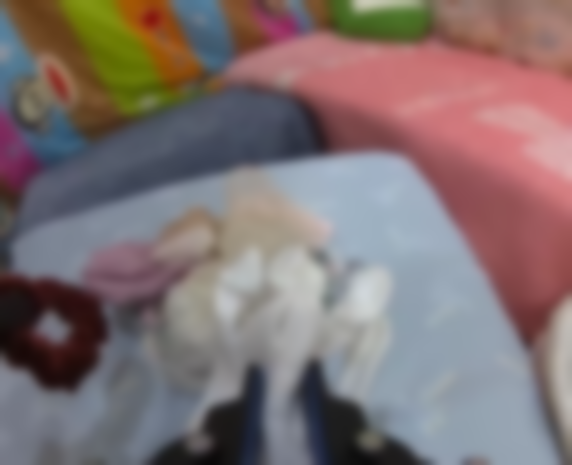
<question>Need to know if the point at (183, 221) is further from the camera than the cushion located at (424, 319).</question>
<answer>Yes.</answer>
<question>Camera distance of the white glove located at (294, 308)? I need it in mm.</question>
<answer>Estimated at 113 millimetres.</answer>
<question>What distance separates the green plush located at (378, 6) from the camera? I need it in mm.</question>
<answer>994 millimetres.</answer>
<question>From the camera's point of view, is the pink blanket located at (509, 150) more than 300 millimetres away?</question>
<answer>Yes.</answer>
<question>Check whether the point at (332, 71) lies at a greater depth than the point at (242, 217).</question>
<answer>Yes.</answer>
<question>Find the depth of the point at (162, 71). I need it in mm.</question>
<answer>It's roughly 900 millimetres from the lens.</answer>
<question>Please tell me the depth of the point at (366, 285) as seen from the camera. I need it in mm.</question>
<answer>Close to 138 millimetres.</answer>
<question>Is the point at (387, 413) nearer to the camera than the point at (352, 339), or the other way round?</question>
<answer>The point at (352, 339) is closer.</answer>
